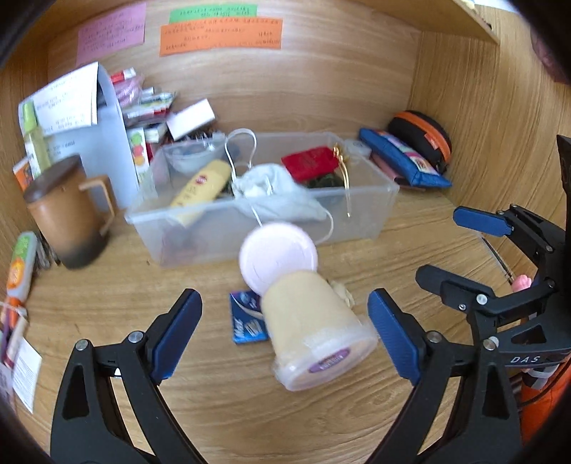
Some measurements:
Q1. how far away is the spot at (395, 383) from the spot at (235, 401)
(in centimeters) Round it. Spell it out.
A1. thirteen centimetres

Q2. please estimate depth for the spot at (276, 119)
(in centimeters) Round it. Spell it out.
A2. thirty-eight centimetres

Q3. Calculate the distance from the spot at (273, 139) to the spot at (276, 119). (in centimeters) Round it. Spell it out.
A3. twelve centimetres

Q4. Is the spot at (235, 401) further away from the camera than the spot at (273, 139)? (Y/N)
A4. N

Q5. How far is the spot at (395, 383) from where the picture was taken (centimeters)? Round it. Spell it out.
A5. thirteen centimetres

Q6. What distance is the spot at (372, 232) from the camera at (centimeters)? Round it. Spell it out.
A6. twenty-five centimetres

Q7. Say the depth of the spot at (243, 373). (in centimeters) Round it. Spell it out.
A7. fourteen centimetres

